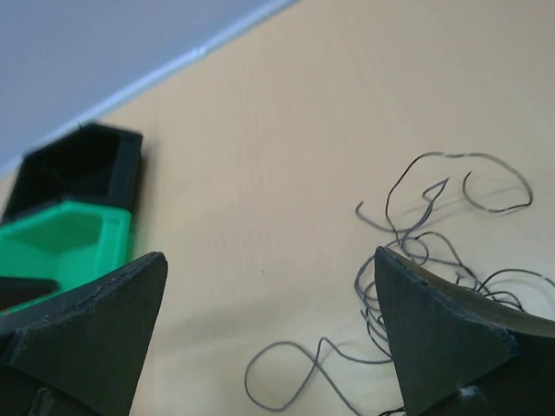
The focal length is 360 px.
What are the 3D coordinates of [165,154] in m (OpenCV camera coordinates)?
(-0.150, -0.072, 0.488)

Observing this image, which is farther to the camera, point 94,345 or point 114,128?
point 114,128

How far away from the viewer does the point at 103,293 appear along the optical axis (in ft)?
0.33

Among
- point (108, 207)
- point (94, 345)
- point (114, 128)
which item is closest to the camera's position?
point (94, 345)

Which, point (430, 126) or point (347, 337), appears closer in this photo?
point (347, 337)

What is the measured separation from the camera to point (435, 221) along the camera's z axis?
287 millimetres

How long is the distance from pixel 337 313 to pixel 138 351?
0.20m

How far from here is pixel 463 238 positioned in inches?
10.75

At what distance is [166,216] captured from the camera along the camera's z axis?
0.44 metres

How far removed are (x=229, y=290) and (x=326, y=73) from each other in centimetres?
26.2

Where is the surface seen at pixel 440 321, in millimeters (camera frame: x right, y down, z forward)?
(40, 28, 88)

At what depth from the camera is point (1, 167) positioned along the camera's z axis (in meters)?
0.73

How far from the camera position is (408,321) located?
0.362 ft

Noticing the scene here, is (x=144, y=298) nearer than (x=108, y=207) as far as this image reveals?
Yes

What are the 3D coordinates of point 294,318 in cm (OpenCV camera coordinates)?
(1.5, 9.5, 30.9)

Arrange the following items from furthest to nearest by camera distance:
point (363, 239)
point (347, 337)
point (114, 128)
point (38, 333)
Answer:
1. point (114, 128)
2. point (363, 239)
3. point (347, 337)
4. point (38, 333)

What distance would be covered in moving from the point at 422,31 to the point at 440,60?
48mm

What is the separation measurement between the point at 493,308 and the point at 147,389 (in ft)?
1.16

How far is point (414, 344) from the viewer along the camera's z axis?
10.5 cm

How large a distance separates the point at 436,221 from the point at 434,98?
0.406 feet

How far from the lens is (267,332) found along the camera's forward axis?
31.5cm

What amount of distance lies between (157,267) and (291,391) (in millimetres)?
198

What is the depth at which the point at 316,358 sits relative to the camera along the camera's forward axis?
0.28 meters
